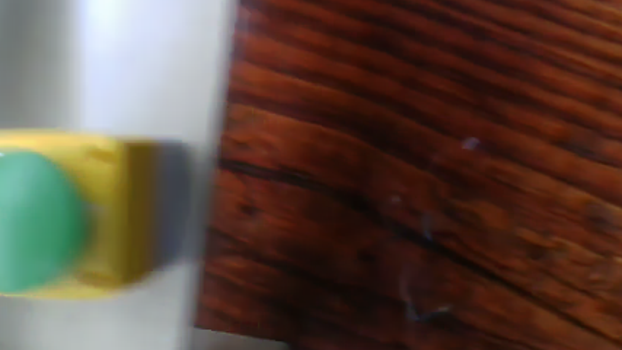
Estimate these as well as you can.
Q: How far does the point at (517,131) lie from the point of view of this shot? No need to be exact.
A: 515 mm
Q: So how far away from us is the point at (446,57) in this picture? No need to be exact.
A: 521 mm
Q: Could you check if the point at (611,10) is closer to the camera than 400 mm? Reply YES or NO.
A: NO
